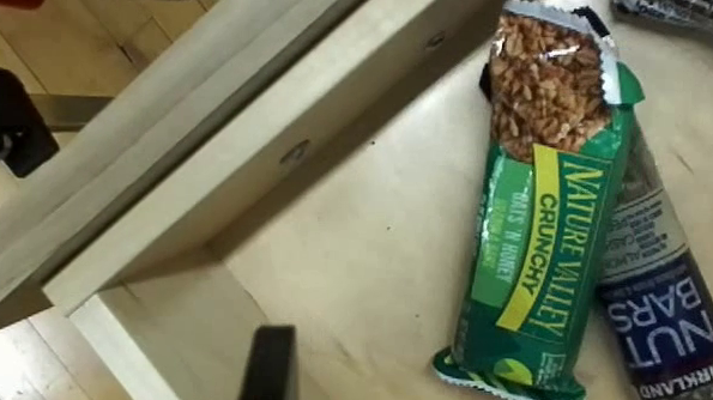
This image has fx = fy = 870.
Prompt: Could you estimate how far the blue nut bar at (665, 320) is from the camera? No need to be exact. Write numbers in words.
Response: Twenty-nine centimetres.

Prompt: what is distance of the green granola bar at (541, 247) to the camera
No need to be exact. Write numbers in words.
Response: Twenty-nine centimetres.

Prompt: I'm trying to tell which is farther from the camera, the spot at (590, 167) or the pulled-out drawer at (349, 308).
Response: The pulled-out drawer at (349, 308).

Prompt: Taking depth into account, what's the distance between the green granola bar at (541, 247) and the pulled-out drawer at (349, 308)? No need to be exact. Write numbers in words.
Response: Nine centimetres.

